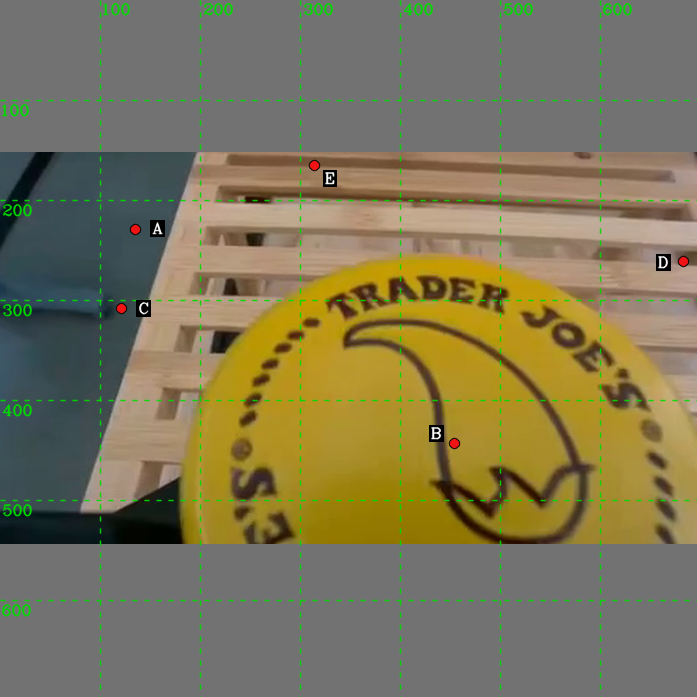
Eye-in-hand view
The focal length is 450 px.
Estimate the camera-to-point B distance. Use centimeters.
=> 5.8
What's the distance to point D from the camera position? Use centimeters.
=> 21.2
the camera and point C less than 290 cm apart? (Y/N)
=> Y
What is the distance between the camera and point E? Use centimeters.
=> 24.0
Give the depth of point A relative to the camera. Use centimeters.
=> 173.4
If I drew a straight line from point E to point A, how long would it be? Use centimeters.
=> 174.0
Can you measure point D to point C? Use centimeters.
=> 161.0
